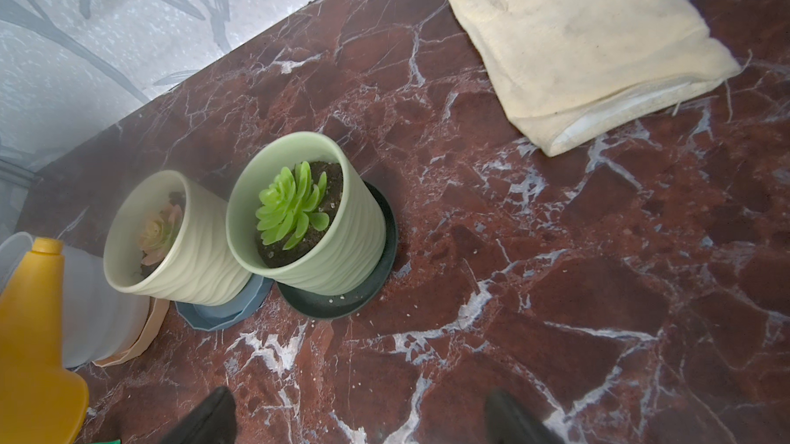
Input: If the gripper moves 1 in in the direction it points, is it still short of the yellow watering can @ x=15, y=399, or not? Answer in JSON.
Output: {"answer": true}
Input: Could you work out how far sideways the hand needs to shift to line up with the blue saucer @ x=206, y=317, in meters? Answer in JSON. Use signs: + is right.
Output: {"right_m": -0.165}
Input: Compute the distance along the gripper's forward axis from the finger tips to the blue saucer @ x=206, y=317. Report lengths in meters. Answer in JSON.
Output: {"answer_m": 0.182}
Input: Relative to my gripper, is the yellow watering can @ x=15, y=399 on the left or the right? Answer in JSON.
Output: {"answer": "left"}
